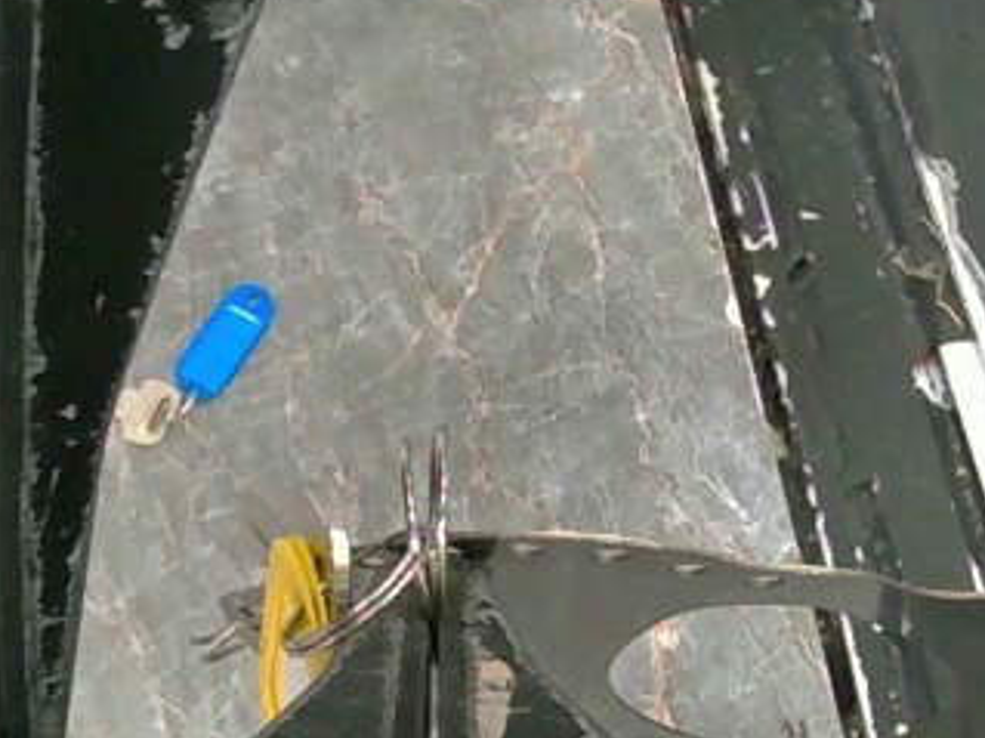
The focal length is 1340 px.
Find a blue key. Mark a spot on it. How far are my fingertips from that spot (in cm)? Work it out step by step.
Where the fingertips would meet: pixel (436, 594), depth ≈ 14.9 cm
Blue key: pixel (226, 338), depth ≈ 48.8 cm
Forward = object depth - fingertip depth = 48.8 - 14.9 = 33.9 cm
Right of the fingertips ≈ -8.1 cm
Down from the fingertips ≈ -5.1 cm
Total distance = sqrt(forward^2 + right^2 + down^2) = sqrt(33.9^2 + (-8.1)^2 + (-5.1)^2) = 35.2 cm
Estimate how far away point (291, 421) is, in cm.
46.9
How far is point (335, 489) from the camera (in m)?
0.45
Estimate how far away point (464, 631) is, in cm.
12.4
